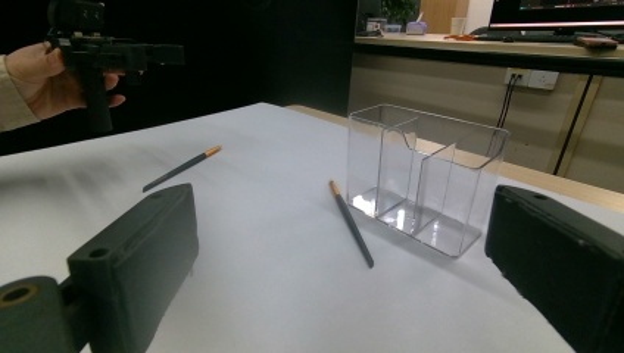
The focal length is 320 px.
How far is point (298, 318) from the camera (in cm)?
22.3
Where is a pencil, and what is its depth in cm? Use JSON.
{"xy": [197, 158], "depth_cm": 45.7}
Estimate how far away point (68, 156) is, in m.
0.474
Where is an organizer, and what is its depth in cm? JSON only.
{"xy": [426, 156], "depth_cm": 25.7}
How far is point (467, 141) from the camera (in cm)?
28.6
